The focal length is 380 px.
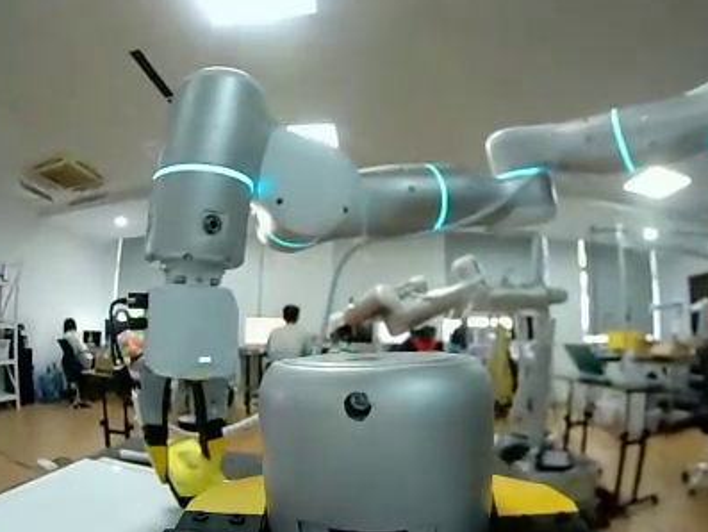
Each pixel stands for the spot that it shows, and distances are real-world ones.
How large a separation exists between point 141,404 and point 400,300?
1.30 meters

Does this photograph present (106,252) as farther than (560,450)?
Yes

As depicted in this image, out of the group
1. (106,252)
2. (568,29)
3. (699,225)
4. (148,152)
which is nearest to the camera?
(568,29)

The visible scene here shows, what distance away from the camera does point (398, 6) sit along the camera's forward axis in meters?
1.68

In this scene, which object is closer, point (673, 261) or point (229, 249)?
point (229, 249)

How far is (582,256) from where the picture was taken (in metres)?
4.80

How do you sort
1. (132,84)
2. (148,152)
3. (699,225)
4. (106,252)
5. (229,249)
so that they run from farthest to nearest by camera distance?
1. (106,252)
2. (699,225)
3. (148,152)
4. (132,84)
5. (229,249)

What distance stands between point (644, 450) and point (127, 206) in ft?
17.69

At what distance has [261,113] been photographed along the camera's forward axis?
337 millimetres

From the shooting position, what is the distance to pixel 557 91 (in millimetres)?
2198

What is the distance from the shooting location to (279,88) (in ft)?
8.05

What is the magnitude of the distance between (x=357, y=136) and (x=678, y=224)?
4556mm

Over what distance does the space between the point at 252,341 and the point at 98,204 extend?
2665 millimetres

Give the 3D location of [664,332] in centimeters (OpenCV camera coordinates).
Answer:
(410.9, 75.0, 372.8)

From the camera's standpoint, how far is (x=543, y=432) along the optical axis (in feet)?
5.92

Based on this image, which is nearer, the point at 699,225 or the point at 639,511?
the point at 639,511

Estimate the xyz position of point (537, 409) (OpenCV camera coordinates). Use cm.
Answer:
(103.7, 79.6, 184.5)

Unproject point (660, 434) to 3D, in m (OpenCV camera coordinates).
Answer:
(2.879, 1.497, 2.414)

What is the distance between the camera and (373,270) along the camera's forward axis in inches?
199.44

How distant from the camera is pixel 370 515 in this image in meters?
0.06

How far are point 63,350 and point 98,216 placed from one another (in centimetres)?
184.0

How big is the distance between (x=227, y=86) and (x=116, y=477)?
0.49m

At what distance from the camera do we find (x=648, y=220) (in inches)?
156.95
